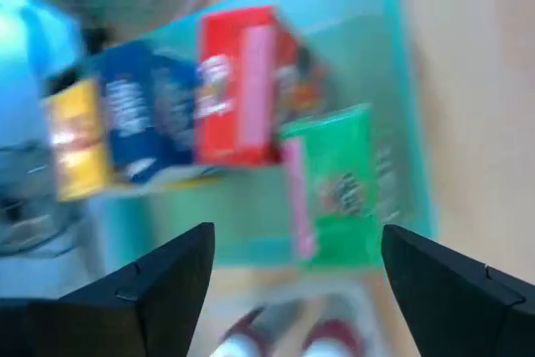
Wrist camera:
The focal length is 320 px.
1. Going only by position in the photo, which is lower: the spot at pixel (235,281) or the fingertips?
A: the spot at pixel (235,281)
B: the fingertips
A: the spot at pixel (235,281)
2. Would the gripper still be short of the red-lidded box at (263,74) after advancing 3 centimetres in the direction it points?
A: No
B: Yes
B: Yes
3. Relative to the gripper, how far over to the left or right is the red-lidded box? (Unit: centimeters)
1.2 centimetres left
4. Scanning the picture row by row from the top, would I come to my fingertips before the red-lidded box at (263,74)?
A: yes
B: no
B: no
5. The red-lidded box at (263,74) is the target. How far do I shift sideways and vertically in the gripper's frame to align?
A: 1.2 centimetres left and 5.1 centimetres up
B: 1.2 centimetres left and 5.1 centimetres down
A: 1.2 centimetres left and 5.1 centimetres up
